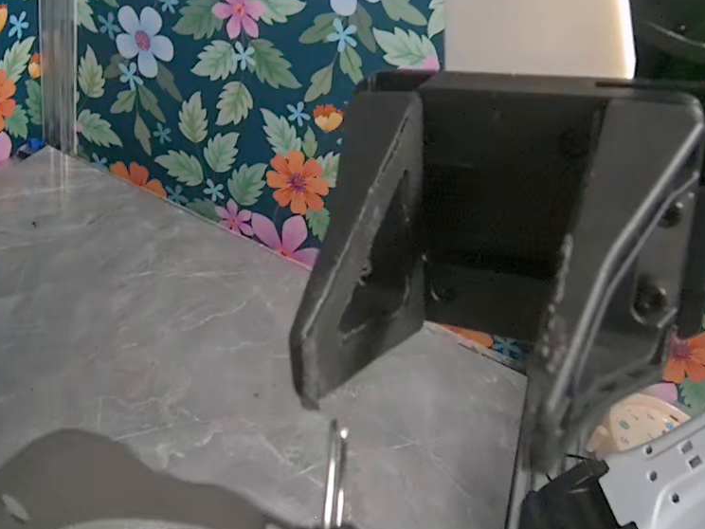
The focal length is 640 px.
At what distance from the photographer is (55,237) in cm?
74.4

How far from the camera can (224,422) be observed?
0.628 m

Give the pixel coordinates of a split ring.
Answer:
(335,471)

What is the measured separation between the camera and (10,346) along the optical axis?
2.050ft

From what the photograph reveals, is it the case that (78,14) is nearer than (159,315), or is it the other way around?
(159,315)

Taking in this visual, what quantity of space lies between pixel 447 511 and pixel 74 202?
0.558 metres

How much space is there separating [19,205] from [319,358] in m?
0.752

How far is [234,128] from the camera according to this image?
0.824 meters

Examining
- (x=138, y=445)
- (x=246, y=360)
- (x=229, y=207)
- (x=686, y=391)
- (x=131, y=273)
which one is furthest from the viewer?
(x=229, y=207)

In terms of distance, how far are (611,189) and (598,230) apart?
1.0cm

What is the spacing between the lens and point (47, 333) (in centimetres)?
64.8

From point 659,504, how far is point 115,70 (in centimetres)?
77.2

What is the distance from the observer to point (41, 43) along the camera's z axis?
2.683 feet

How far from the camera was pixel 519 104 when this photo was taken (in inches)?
6.10

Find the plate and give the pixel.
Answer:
[89, 481]

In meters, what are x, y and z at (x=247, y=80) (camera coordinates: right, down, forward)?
(-0.135, -0.219, 0.781)

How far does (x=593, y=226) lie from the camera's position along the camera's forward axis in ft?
0.457

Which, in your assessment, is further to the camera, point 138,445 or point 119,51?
point 119,51

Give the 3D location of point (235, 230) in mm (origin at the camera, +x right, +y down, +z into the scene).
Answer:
(-173, -48, 916)
